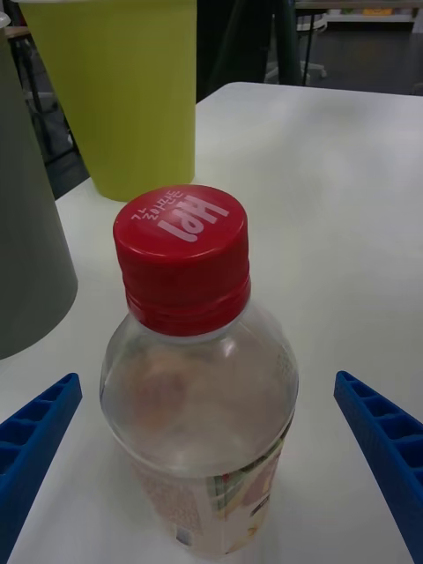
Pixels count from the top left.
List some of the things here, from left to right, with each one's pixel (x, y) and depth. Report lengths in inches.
- gray cup: [39, 283]; 11.9 in
- yellow-green cup: [122, 73]; 14.6 in
- clear plastic bottle: [199, 382]; 3.8 in

